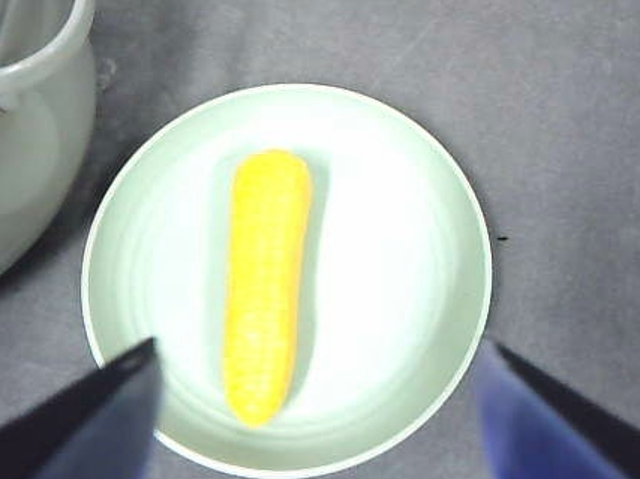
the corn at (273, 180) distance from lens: 33.0 cm.
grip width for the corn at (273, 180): 3.2 cm.
